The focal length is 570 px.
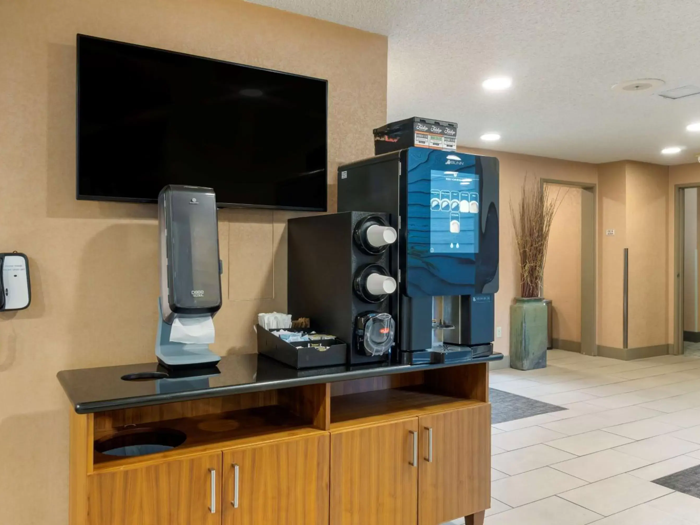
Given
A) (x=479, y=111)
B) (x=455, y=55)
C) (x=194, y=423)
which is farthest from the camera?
(x=479, y=111)

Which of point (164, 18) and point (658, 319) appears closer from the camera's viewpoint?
point (164, 18)

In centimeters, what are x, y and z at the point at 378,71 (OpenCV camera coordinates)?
(15, -101, 303)

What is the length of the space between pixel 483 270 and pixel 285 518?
1.27 m

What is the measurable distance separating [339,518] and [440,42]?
2.44 m

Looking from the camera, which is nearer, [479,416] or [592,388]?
[479,416]

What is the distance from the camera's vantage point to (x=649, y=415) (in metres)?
4.59

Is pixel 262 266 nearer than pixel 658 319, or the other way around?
pixel 262 266

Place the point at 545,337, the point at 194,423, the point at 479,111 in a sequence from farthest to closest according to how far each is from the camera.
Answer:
the point at 545,337 > the point at 479,111 > the point at 194,423

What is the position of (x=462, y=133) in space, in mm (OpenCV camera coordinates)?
(1087, -1248, 5504)

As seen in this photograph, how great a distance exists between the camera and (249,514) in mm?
1960

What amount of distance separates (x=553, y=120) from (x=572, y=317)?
3596 millimetres

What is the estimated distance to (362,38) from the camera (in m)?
2.97

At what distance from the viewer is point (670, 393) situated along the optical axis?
5299mm

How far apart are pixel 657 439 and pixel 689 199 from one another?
5768 millimetres

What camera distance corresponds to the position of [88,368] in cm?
226

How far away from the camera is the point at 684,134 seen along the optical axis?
5405 mm

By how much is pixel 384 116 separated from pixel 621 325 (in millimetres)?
5307

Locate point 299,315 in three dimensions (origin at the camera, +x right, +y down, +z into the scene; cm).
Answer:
(-23, 24, 261)

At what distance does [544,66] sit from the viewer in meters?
3.48

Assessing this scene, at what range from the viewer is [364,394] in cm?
270

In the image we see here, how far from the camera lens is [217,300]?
2.08 metres

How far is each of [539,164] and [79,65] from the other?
18.3 ft
